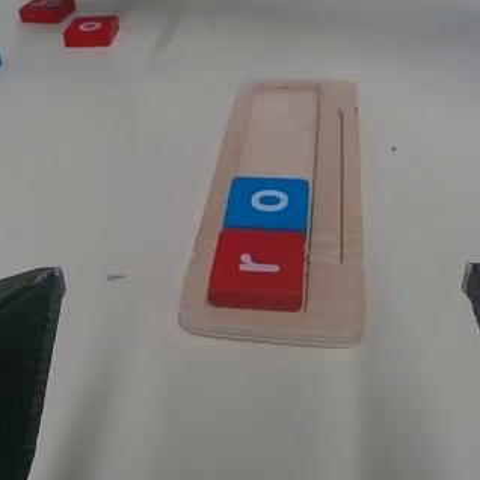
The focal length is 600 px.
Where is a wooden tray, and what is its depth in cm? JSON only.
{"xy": [278, 115], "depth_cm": 33.1}
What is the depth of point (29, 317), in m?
0.088
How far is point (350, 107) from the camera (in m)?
0.335
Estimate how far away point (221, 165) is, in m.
0.300
